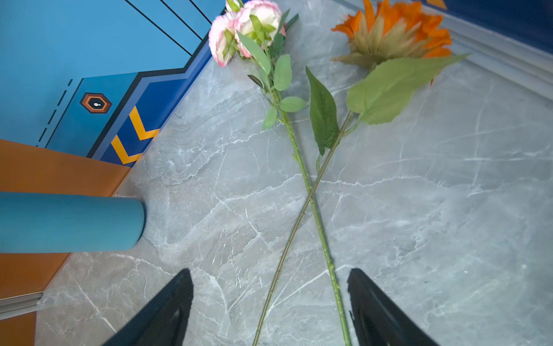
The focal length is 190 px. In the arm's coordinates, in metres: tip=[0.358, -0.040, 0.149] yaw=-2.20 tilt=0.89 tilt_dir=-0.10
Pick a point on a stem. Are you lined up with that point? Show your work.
Stem: at (285, 114)
Spot straight below the gripper: (336, 248)
Gap right in the picture ≈ -0.049 m
Gap up in the picture ≈ 0.156 m
Picture right, in the arm's axes = (cos(yaw), sin(yaw)) = (cos(-2.20), sin(-2.20)) = (-0.589, -0.808)
Picture up, in the arm's axes = (-sin(yaw), cos(yaw)) = (0.808, -0.589)
Move = gap right * picture right + gap up * picture up = -0.049 * (-0.589, -0.808) + 0.156 * (0.808, -0.589) = (0.155, -0.052) m
Goal = tip + move = (0.358, -0.040) + (0.155, -0.052) = (0.513, -0.092) m
Length of the move = sqrt(0.155^2 + (-0.052)^2) = 0.163 m
Lined up (within 0.02 m)? 0.163 >= 0.02, so no
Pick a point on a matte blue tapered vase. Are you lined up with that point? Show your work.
Matte blue tapered vase: at (47, 222)
Spot straight below the gripper: (336, 248)
Gap right in the picture ≈ -0.380 m
Gap up in the picture ≈ 0.026 m
Picture right, in the arm's axes = (cos(yaw), sin(yaw)) = (cos(-2.20), sin(-2.20)) = (-0.589, -0.808)
Picture up, in the arm's axes = (-sin(yaw), cos(yaw)) = (0.808, -0.589)
Move = gap right * picture right + gap up * picture up = -0.380 * (-0.589, -0.808) + 0.026 * (0.808, -0.589) = (0.245, 0.292) m
Goal = tip + move = (0.358, -0.040) + (0.245, 0.292) = (0.603, 0.252) m
Length of the move = sqrt(0.245^2 + 0.292^2) = 0.381 m
Lined up (within 0.02 m)? 0.381 >= 0.02, so no
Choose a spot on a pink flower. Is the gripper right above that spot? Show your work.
Pink flower: at (221, 48)
Spot straight below the gripper: (336, 248)
Gap right in the picture ≈ -0.149 m
Gap up in the picture ≈ 0.288 m
Picture right, in the arm's axes = (cos(yaw), sin(yaw)) = (cos(-2.20), sin(-2.20)) = (-0.589, -0.808)
Picture up, in the arm's axes = (-sin(yaw), cos(yaw)) = (0.808, -0.589)
Move = gap right * picture right + gap up * picture up = -0.149 * (-0.589, -0.808) + 0.288 * (0.808, -0.589) = (0.320, -0.049) m
Goal = tip + move = (0.358, -0.040) + (0.320, -0.049) = (0.678, -0.089) m
Length of the move = sqrt(0.320^2 + (-0.049)^2) = 0.324 m
Lined up (within 0.02 m)? 0.324 >= 0.02, so no
